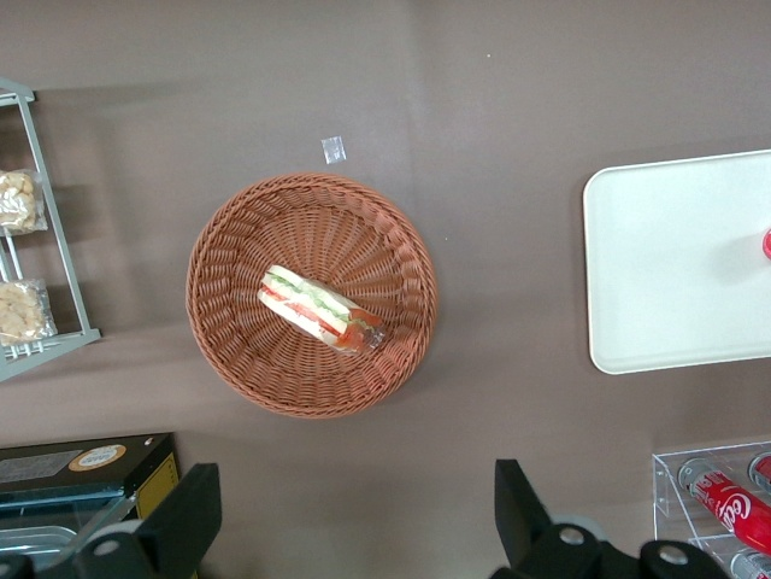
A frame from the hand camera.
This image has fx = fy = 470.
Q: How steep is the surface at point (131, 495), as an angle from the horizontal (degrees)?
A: 89
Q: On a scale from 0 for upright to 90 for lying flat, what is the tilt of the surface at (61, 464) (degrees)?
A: 1
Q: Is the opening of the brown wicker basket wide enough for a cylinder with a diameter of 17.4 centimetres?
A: Yes.
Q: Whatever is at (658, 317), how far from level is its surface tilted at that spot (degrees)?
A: 1
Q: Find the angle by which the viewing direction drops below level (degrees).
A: 81
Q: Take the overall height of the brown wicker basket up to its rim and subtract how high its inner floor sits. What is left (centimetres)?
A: 4.5
